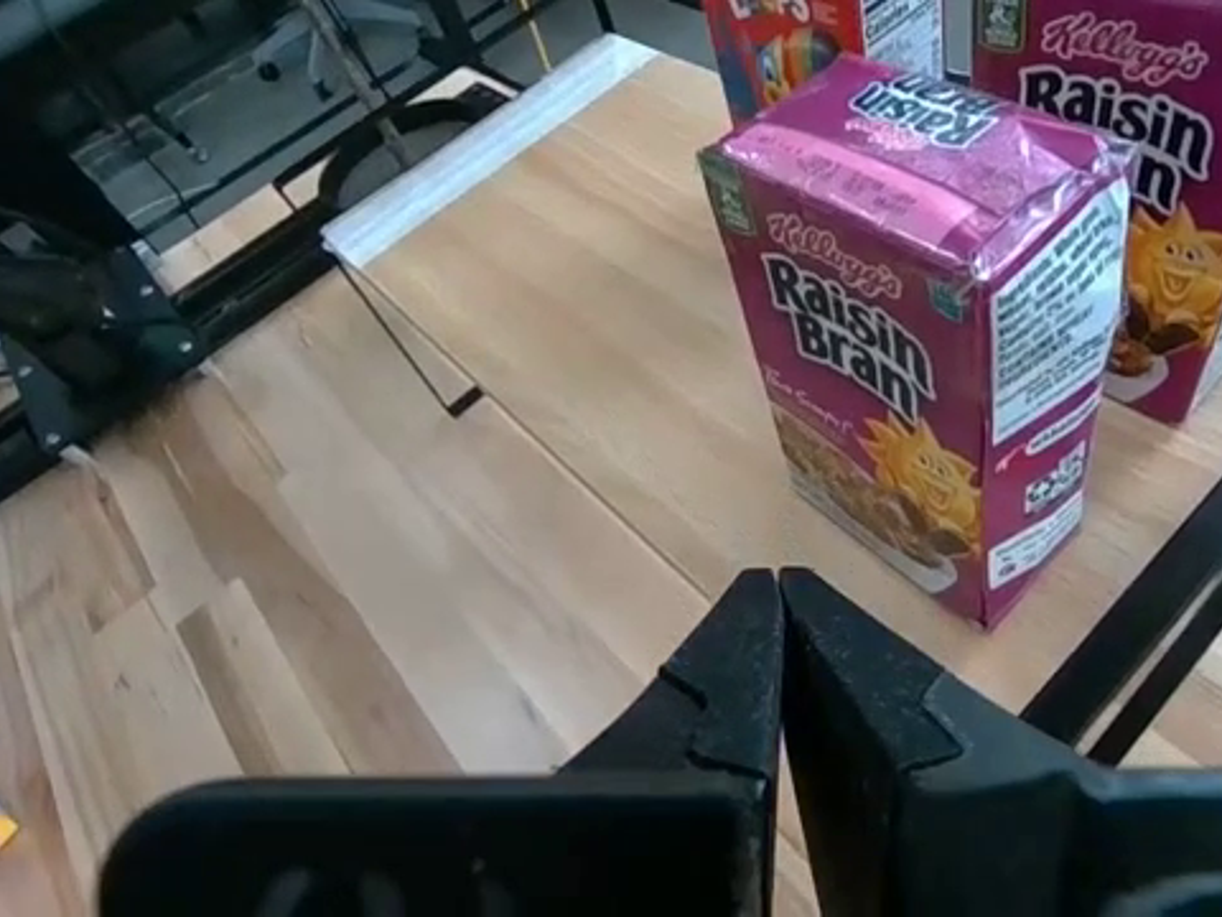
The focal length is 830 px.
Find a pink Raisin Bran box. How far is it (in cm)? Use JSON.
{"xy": [920, 205], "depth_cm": 13.7}
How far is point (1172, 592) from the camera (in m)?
0.18
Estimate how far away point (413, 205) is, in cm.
41.2
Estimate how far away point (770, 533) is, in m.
0.25
